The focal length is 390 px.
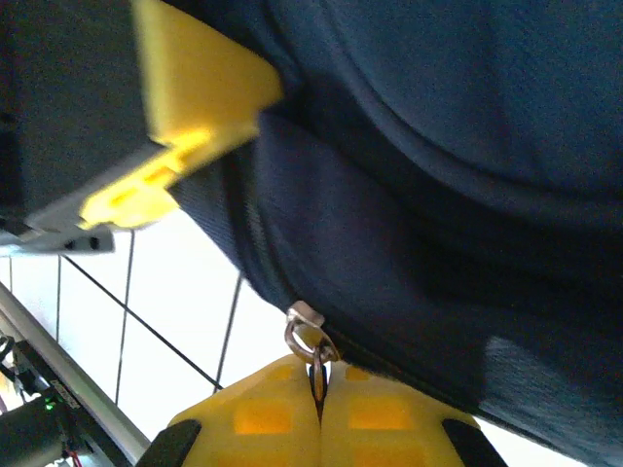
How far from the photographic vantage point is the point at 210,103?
0.306 feet

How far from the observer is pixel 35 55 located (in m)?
0.09

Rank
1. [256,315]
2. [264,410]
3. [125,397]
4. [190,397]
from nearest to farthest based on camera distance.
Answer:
[264,410], [256,315], [190,397], [125,397]

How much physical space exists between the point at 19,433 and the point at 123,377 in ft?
0.39

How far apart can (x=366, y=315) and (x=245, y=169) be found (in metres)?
0.05

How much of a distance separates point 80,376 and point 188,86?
14.22 inches

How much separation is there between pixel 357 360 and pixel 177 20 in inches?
3.58

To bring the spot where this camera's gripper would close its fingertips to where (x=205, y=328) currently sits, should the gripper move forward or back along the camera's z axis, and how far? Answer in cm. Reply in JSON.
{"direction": "forward", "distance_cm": 14.5}

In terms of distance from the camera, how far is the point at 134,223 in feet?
0.41

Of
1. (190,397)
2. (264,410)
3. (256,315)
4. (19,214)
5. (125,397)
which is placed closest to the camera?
(264,410)

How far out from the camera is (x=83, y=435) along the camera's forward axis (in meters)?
0.35

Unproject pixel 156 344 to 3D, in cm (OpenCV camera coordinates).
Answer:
(-11.0, 7.6, 27.3)

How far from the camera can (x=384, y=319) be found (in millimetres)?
86

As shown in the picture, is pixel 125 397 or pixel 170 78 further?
pixel 125 397

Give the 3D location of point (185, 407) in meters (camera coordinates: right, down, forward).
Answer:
(-0.088, 0.118, 0.266)

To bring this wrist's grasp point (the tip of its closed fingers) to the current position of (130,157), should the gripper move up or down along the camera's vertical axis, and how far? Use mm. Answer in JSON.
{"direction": "up", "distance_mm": 53}

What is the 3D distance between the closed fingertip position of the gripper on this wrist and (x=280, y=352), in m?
0.12

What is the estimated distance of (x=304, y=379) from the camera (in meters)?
0.08

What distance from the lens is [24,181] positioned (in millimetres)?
90

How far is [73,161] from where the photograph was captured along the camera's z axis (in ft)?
0.29

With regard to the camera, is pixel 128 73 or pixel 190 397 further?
pixel 190 397

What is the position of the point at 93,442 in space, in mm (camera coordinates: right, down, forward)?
(-192, 181, 337)

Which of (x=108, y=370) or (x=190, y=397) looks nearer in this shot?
(x=190, y=397)

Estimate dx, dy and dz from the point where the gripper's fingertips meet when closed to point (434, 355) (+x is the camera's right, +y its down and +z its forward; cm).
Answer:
(2.5, -0.9, -1.0)

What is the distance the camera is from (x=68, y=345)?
0.35 m

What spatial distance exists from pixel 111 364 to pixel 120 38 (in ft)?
0.98
